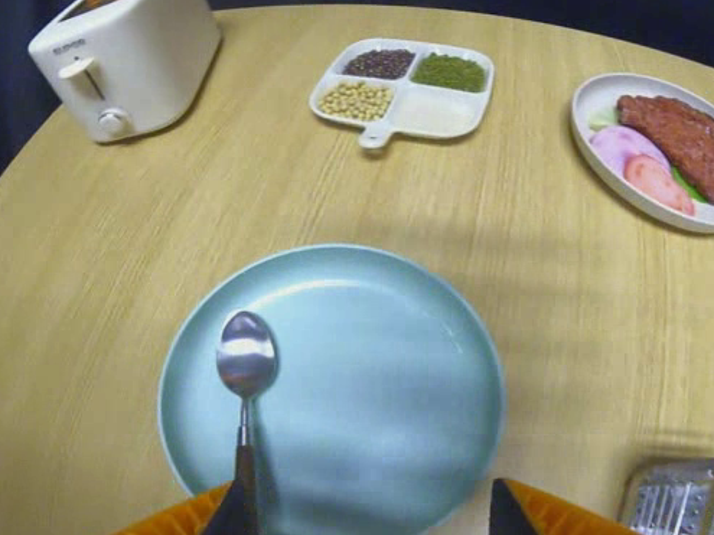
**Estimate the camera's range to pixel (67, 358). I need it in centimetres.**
30.9 cm

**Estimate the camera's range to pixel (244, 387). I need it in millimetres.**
274 mm

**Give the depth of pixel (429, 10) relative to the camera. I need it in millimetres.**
532 mm

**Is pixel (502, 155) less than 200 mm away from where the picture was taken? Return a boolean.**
False

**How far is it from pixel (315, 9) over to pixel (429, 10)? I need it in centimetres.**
15.4 cm

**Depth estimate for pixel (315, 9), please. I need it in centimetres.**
56.0 cm

